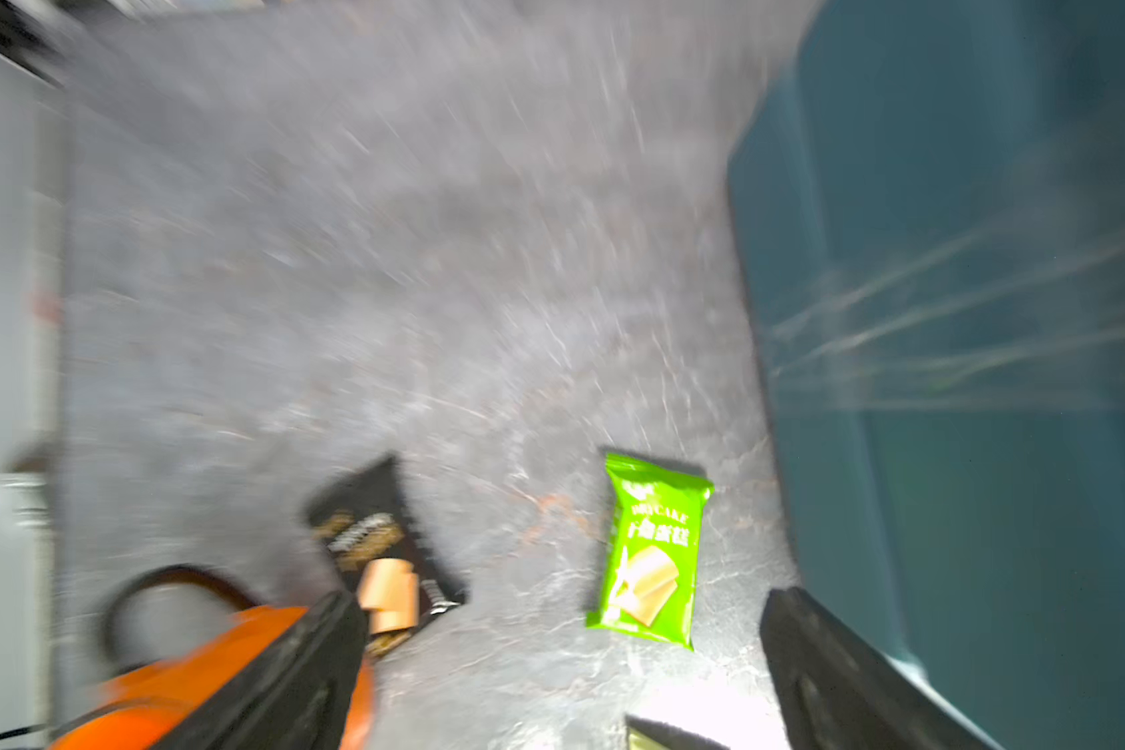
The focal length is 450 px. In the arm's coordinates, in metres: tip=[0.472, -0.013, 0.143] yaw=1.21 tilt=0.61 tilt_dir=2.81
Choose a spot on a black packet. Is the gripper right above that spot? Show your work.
Black packet: at (359, 515)
Where the gripper would land: (567, 498)
Error right in the image ~ -0.101 m
Error up in the image ~ -0.006 m
Image right, in the arm's axes = (cos(yaw), sin(yaw)) = (cos(1.21), sin(1.21)) = (0.353, 0.936)
Image up, in the arm's axes = (-sin(yaw), cos(yaw)) = (-0.936, 0.353)
Move = error right * image right + error up * image up = -0.101 * (0.353, 0.936) + (-0.006) * (-0.936, 0.353) = (-0.030, -0.097) m
Goal = tip + move = (0.472, -0.013) + (-0.030, -0.097) = (0.442, -0.110) m
Distance to move = sqrt((-0.030)**2 + (-0.097)**2) = 0.102 m
Lined up (within 0.02 m)? 0.102 >= 0.02, so no
